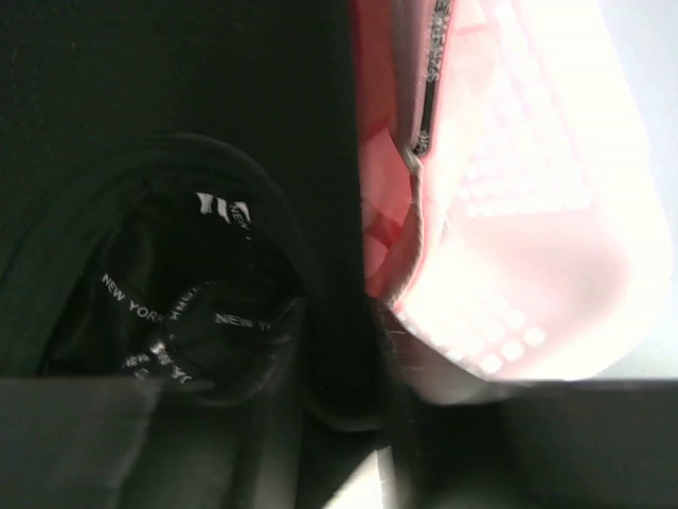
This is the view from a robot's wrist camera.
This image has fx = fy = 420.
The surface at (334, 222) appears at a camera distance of 14 cm.
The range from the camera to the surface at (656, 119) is 24 cm.
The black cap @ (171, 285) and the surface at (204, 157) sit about 5 cm from each other.
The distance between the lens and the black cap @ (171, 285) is 16 cm.
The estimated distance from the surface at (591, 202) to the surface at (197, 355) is 15 cm.
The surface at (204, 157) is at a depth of 16 cm.
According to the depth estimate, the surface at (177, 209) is 17 cm from the camera.
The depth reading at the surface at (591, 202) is 14 cm.
